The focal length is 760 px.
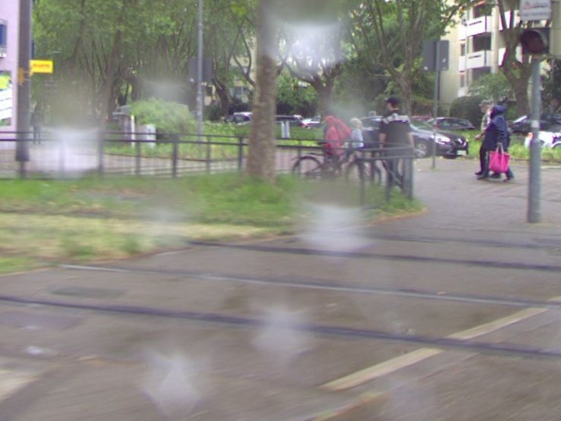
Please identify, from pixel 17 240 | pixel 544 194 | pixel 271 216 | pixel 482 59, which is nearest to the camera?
pixel 17 240

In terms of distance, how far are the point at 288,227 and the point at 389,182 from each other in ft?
12.3

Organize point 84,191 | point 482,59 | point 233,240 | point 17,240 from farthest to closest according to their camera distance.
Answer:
point 482,59 → point 84,191 → point 233,240 → point 17,240

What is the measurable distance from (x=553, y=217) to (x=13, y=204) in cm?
797

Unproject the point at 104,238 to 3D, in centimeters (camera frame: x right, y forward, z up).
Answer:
(-190, 808, -30)

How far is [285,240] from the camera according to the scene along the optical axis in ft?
30.2

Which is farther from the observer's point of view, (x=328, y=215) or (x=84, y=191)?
(x=84, y=191)

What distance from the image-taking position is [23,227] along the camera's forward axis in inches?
344

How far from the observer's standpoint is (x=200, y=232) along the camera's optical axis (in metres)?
9.26

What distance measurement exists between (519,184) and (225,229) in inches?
350

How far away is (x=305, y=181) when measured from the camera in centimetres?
1319

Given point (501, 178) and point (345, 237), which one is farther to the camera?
point (501, 178)

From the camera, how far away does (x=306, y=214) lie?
10.8 m

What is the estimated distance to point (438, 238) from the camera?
9.81 meters

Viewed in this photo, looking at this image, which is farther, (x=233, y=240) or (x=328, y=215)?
(x=328, y=215)

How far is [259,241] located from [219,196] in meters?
3.02

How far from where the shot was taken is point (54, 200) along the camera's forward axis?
37.8 ft

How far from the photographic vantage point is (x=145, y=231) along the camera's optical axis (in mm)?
8963

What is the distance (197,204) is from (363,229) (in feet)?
8.16

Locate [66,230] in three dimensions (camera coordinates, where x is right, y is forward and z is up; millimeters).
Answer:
(-2361, 8195, -234)

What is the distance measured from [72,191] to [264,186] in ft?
10.8

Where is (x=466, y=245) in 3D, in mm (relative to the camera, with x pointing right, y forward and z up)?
(2062, 9265, -351)

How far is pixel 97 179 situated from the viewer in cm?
1302
